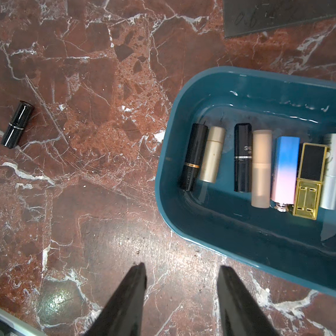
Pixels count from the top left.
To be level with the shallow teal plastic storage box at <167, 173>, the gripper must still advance 12.7 cm.
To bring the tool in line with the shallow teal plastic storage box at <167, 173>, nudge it left.
